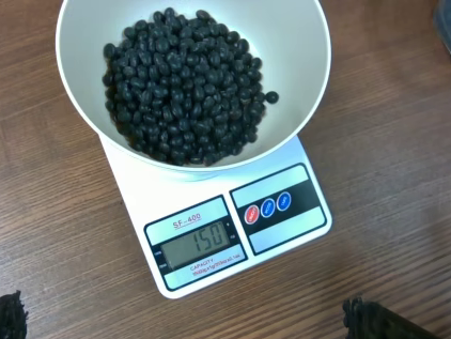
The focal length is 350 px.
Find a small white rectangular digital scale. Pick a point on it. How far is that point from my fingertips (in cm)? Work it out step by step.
Where the fingertips would meet: at (191, 316), depth ≈ 9.5 cm
Small white rectangular digital scale: at (222, 219), depth ≈ 27.5 cm
Ahead = object depth - fingertip depth = 27.5 - 9.5 = 18.0 cm
Right of the fingertips ≈ 2.3 cm
Down from the fingertips ≈ -1.3 cm
Distance = sqrt(ahead^2 + right^2 + down^2) = sqrt(18.0^2 + 2.3^2 + (-1.3)^2) = 18.2 cm
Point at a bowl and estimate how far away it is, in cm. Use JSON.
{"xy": [282, 27], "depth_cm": 25.1}
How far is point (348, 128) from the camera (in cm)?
31.9
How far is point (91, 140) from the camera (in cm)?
30.0
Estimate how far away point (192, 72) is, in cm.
25.1
